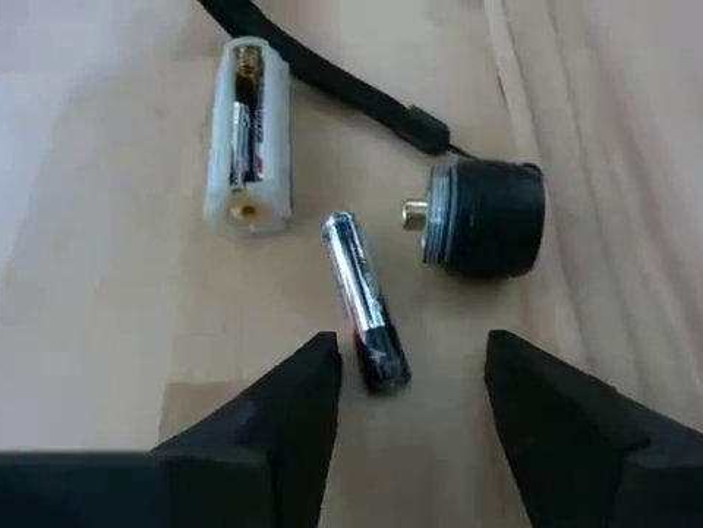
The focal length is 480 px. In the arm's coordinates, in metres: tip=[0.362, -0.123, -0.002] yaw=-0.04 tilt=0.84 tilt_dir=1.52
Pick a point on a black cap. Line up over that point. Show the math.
Black cap: pixel (485, 217)
Spot straight below the gripper: (414, 353)
Gap right in the image ~ 0.012 m
Gap up in the image ~ 0.020 m
Image right, in the arm's axes = (cos(yaw), sin(yaw)) = (cos(-0.04), sin(-0.04)) = (0.999, -0.040)
Image up, in the arm's axes = (-sin(yaw), cos(yaw)) = (0.040, 0.999)
Move = gap right * image right + gap up * image up = 0.012 * (0.999, -0.040) + 0.020 * (0.040, 0.999) = (0.013, 0.019) m
Target = tip + move = (0.362, -0.123) + (0.013, 0.019) = (0.375, -0.104) m
Length of the move = sqrt(0.013**2 + 0.019**2) = 0.023 m
Lined up before moving (within 0.02 m)? 0.023 >= 0.02, so no
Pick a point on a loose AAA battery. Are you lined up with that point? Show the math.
Loose AAA battery: pixel (365, 299)
Spot straight below the gripper: (414, 353)
Gap right in the image ~ -0.011 m
Gap up in the image ~ 0.009 m
Image right, in the arm's axes = (cos(yaw), sin(yaw)) = (cos(-0.04), sin(-0.04)) = (0.999, -0.040)
Image up, in the arm's axes = (-sin(yaw), cos(yaw)) = (0.040, 0.999)
Move = gap right * image right + gap up * image up = -0.011 * (0.999, -0.040) + 0.009 * (0.040, 0.999) = (-0.011, 0.009) m
Target = tip + move = (0.362, -0.123) + (-0.011, 0.009) = (0.351, -0.114) m
Length of the move = sqrt((-0.011)**2 + 0.009**2) = 0.014 m
Lined up (within 0.02 m)? 0.014 < 0.02, so yes
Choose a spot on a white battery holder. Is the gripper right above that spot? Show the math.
White battery holder: pixel (249, 140)
Spot straight below the gripper: (414, 353)
Gap right in the image ~ -0.040 m
Gap up in the image ~ 0.048 m
Image right, in the arm's axes = (cos(yaw), sin(yaw)) = (cos(-0.04), sin(-0.04)) = (0.999, -0.040)
Image up, in the arm's axes = (-sin(yaw), cos(yaw)) = (0.040, 0.999)
Move = gap right * image right + gap up * image up = -0.040 * (0.999, -0.040) + 0.048 * (0.040, 0.999) = (-0.038, 0.050) m
Target = tip + move = (0.362, -0.123) + (-0.038, 0.050) = (0.324, -0.073) m
Length of the move = sqrt((-0.038)**2 + 0.050**2) = 0.063 m
Lined up (within 0.02 m)? 0.063 >= 0.02, so no
